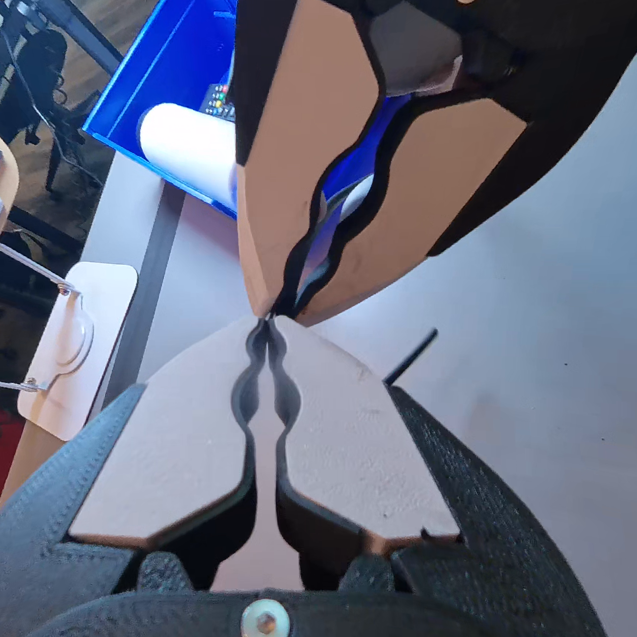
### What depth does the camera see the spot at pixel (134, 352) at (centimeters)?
about 43.9 cm

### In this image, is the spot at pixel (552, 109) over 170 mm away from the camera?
no

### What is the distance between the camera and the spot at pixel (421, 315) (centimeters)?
about 31.1 cm

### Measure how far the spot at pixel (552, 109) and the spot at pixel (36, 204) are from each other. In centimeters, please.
about 297.7 cm

